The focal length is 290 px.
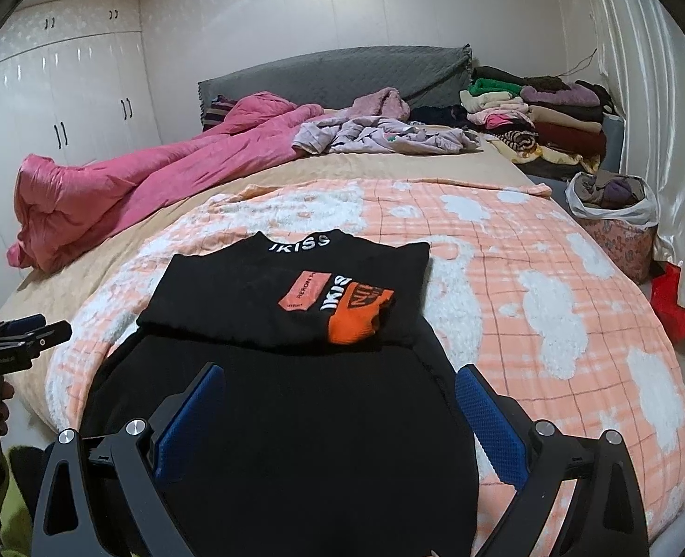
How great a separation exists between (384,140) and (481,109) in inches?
35.87

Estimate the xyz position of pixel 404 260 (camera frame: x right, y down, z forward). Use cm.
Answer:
(7.8, -2.4, 35.8)

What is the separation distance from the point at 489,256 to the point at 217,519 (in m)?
0.44

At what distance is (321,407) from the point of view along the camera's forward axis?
221 millimetres

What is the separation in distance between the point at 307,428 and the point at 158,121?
3.26 m

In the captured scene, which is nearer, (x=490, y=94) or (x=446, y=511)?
(x=446, y=511)

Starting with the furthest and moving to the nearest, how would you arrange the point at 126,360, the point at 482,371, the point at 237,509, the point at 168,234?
the point at 168,234 > the point at 126,360 > the point at 482,371 > the point at 237,509

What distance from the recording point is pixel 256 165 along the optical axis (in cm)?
96.0

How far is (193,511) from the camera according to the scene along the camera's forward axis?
14.6cm

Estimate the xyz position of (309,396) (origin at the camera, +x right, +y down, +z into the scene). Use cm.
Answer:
(-2.8, 10.1, 23.0)

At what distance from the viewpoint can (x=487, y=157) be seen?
34.24 inches

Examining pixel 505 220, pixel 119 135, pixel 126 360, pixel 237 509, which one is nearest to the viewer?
pixel 237 509

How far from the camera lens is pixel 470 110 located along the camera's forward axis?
4.881ft

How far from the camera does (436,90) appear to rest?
1614 millimetres

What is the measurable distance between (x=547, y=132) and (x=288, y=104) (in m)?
1.62

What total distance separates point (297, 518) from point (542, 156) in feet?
5.74

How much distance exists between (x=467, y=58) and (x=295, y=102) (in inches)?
51.31

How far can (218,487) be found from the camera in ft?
0.54

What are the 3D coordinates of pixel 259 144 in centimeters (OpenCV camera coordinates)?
(-32.1, -52.8, 100.4)

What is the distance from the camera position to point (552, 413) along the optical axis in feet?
0.60

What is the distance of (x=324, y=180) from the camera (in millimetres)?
725

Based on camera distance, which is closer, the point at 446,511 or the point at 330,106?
the point at 446,511

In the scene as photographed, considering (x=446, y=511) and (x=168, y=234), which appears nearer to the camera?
(x=446, y=511)
